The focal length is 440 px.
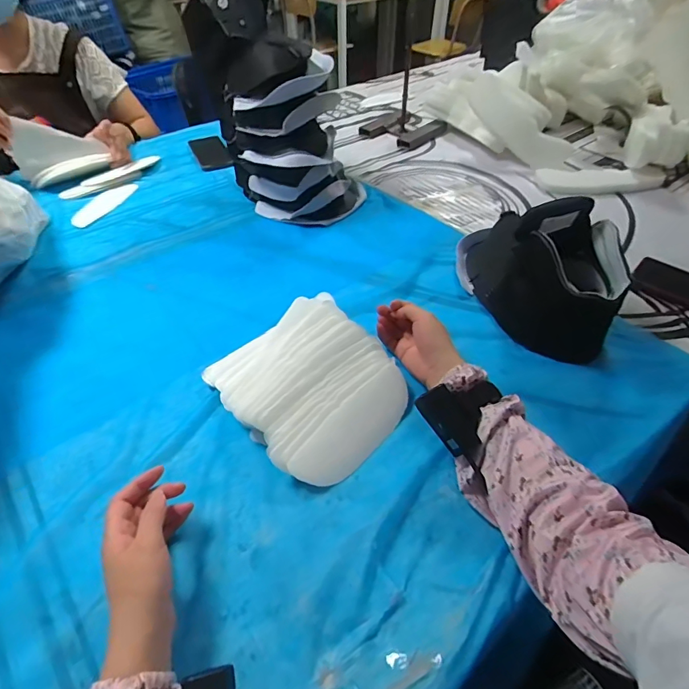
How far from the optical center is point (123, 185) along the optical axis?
0.940 meters

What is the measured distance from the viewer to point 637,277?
641 mm

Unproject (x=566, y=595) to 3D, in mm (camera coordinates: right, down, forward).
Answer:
(169, 190, 334)

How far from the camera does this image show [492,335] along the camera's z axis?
60.5cm

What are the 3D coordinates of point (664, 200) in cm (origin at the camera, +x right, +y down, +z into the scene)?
(56.5, -25.4, 77.9)

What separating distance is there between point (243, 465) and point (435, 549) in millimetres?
214

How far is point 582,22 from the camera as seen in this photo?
3.303ft

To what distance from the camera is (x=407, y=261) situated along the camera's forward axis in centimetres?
73.1

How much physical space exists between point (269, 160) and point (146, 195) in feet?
0.994

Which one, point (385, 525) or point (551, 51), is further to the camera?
point (551, 51)

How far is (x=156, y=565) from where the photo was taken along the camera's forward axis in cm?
34.4

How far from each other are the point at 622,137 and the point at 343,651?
1.027 m

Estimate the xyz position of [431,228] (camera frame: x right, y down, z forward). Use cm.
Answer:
(15.8, -21.1, 80.1)

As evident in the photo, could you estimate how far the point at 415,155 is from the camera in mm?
1017

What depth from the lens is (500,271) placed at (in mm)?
620

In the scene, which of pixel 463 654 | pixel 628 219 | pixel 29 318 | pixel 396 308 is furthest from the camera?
pixel 628 219

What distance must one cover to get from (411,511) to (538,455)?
0.439 ft

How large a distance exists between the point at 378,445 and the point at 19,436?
41.1 cm

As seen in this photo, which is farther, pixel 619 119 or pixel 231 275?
pixel 619 119

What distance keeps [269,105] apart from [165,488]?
23.51 inches

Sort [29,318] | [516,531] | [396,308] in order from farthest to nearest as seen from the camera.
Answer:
1. [29,318]
2. [396,308]
3. [516,531]

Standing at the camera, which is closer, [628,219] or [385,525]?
[385,525]

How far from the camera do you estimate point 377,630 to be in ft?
1.210
